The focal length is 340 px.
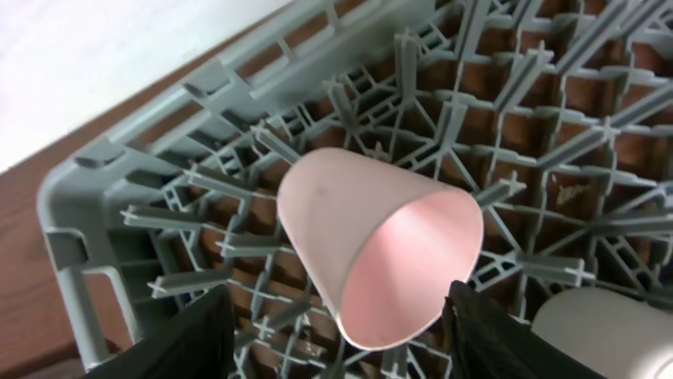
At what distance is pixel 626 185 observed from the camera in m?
0.24

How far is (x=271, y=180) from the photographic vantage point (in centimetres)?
30.6

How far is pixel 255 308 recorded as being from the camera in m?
0.28

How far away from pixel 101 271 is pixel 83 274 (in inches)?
0.71

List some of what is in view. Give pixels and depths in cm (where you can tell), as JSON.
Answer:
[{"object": "small pink plastic cup", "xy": [358, 222]}, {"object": "big grey lattice dishwasher rack", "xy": [127, 190], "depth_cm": 28.2}, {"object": "small white cup", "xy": [610, 332], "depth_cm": 18.0}]

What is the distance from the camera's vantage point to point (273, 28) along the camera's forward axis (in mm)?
222

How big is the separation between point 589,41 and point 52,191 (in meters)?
0.38

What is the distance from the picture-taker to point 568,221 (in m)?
0.24

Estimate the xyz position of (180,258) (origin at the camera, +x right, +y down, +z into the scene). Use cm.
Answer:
(-14.1, 6.5, 31.3)

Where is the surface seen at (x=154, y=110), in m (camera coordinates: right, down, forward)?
(-0.122, -0.053, 0.230)

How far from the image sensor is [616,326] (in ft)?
0.59

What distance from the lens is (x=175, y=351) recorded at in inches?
2.44

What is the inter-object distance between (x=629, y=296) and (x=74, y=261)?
0.38 m

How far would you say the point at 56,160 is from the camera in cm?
37.1

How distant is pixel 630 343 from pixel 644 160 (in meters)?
0.14

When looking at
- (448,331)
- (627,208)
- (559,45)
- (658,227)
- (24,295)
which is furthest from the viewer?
(24,295)

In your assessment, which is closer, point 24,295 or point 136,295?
point 136,295

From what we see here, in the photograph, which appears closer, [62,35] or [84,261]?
[84,261]
